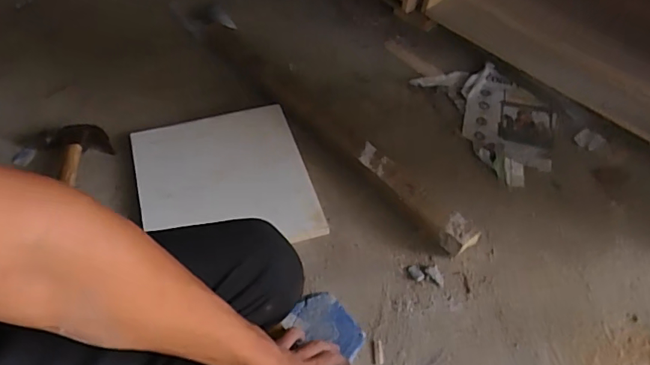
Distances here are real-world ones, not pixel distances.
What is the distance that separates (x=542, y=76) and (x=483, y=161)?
301 millimetres

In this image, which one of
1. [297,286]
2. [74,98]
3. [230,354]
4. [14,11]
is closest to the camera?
[230,354]

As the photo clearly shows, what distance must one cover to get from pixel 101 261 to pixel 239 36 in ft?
2.901

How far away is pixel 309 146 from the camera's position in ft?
2.928

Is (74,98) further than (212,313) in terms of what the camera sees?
Yes

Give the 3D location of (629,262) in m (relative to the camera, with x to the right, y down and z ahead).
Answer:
(0.481, 0.126, 0.751)

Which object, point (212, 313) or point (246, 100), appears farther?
point (246, 100)

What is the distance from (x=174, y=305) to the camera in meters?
0.319

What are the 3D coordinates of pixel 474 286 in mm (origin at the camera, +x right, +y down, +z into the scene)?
(225, 157, 718)

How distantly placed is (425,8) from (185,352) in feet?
3.046

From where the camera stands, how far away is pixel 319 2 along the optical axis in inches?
45.96

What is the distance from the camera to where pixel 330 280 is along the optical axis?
2.373 feet

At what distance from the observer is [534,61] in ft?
3.352

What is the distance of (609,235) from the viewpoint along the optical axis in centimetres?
78.1

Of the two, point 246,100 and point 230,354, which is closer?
point 230,354

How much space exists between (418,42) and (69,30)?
771 millimetres

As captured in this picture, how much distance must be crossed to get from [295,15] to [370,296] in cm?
78.1

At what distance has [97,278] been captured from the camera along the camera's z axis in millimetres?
274

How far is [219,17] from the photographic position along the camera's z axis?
1086mm

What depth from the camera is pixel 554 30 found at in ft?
3.316

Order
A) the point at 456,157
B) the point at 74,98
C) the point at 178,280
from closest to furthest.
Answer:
1. the point at 178,280
2. the point at 456,157
3. the point at 74,98

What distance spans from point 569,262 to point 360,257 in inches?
12.92

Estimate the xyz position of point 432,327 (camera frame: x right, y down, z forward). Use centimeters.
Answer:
(15.2, 20.6, 67.7)
